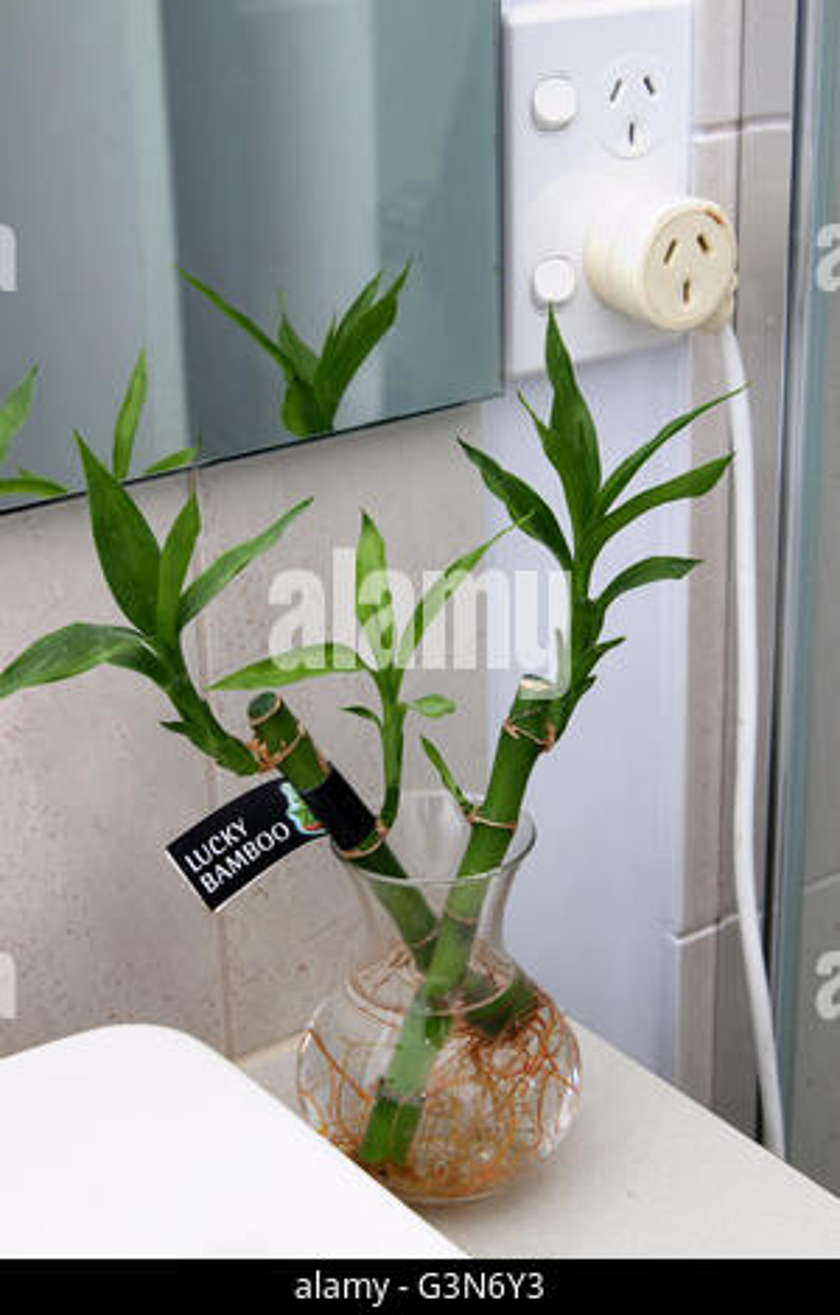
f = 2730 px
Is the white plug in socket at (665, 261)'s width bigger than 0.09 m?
no

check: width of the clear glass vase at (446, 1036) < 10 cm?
yes

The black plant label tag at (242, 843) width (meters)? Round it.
I'd say 0.02 m.

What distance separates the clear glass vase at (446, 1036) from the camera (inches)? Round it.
31 in, roughly.

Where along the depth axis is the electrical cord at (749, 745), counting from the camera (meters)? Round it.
Approximately 0.93 m.

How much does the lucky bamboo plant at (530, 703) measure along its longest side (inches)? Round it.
9 in end to end.

